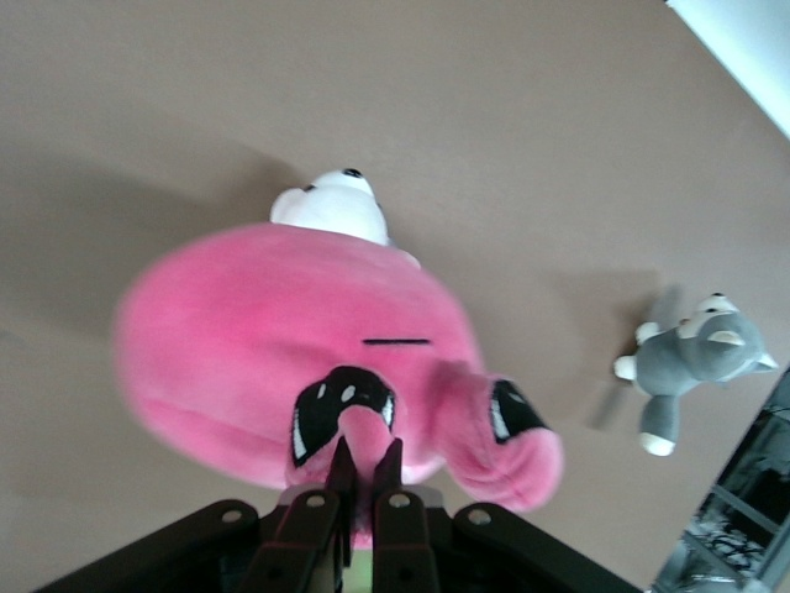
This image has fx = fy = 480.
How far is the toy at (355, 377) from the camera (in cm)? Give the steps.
True size ≈ 13.3 cm
Endpoints: (228, 473), (457, 302)
Apparent size = √((457 − 228)² + (473 − 302)²) = 286 px
Depth = focal length × true size ÷ apparent size = 480 × 13.3 ÷ 286 = 22.3 cm
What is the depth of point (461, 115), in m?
0.569
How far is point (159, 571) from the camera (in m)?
0.093
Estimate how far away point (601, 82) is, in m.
0.632
